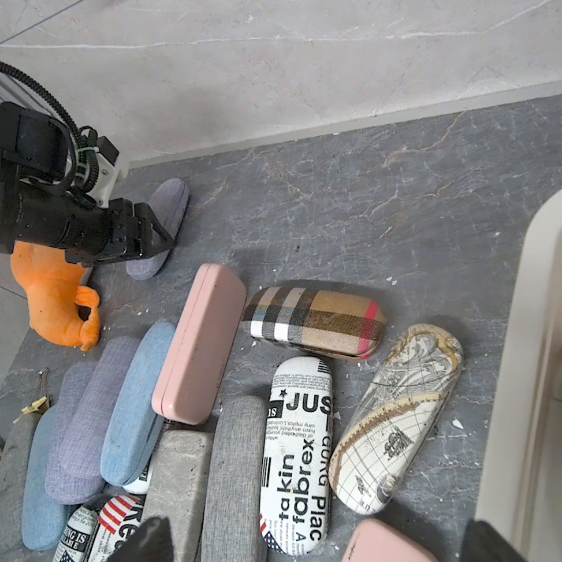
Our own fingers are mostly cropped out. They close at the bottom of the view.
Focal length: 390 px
Prompt: The pink case located at (185, 393) is to the right of the end effector, true?
A: No B: Yes
Response: A

